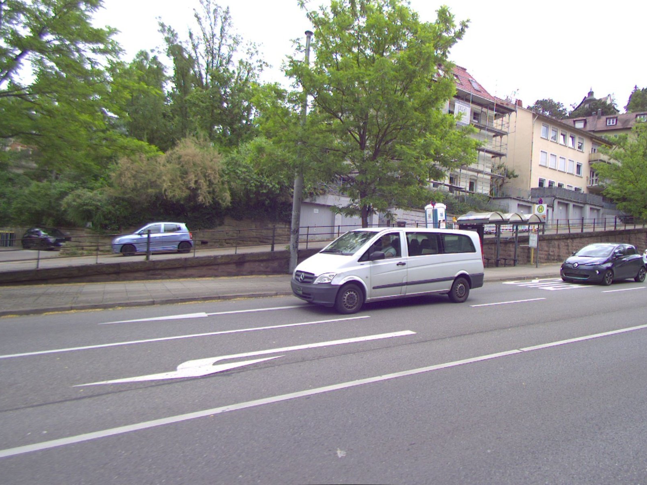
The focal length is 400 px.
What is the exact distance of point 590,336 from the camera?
635 cm

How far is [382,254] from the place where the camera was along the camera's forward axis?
8917 millimetres

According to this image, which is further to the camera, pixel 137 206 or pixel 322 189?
pixel 322 189

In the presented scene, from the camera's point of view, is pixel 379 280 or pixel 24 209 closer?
pixel 379 280

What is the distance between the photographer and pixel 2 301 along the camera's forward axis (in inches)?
354

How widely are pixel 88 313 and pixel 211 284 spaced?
148 inches

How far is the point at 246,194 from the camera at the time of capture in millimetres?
25158

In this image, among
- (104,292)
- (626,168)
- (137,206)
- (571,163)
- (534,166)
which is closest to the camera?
(104,292)

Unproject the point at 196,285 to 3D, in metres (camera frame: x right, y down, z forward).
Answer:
(-3.54, 1.17, 11.47)

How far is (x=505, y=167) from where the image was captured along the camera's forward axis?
137 ft

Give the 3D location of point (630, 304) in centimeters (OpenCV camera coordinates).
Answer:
(768, 149, 946)

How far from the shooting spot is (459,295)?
33.9 ft

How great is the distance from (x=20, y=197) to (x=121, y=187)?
58.6ft

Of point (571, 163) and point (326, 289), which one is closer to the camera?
point (326, 289)

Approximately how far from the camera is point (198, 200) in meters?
22.8

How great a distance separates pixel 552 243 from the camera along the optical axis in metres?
24.3

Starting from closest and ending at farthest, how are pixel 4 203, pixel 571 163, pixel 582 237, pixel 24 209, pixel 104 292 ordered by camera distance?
pixel 104 292, pixel 582 237, pixel 24 209, pixel 4 203, pixel 571 163

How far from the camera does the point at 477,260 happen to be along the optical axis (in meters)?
10.5

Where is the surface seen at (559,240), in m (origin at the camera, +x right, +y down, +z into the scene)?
(15.18, -0.10, 24.60)

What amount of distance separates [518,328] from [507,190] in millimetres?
40680

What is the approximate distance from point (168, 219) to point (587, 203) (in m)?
41.5

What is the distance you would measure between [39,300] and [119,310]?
197cm

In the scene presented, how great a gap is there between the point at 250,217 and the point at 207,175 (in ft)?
12.7
